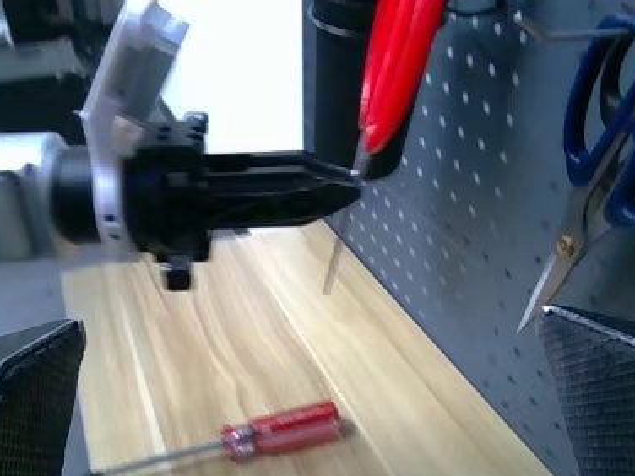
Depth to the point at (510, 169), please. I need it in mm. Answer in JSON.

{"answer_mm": 427}

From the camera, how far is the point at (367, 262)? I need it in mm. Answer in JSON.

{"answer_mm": 665}

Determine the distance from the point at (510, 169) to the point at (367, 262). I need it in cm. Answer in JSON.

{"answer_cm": 25.7}

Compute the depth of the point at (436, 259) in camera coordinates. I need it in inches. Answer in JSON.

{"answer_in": 21.2}

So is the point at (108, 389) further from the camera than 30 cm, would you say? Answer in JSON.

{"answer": true}

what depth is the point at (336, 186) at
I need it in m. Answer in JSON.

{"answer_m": 0.309}

